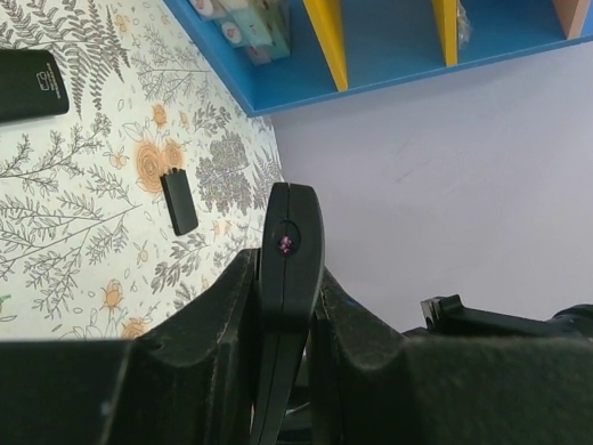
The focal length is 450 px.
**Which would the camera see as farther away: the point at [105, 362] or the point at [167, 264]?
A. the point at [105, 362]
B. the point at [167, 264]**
B

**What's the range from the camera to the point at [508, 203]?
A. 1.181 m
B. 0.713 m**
B

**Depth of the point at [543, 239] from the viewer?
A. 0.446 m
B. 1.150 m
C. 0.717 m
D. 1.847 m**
C

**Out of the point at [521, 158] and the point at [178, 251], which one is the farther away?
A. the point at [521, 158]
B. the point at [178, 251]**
A

